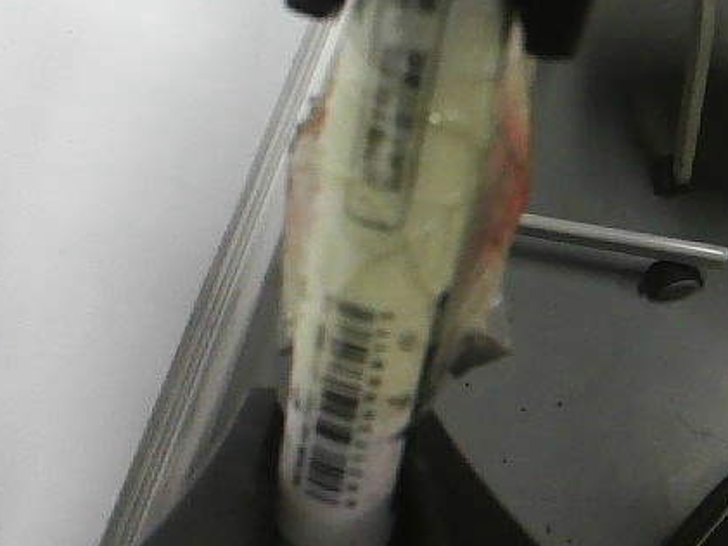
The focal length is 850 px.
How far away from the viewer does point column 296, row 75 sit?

29.4cm.

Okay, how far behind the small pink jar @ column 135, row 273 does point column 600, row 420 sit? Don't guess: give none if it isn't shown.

none

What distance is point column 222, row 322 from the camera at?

26.4cm.

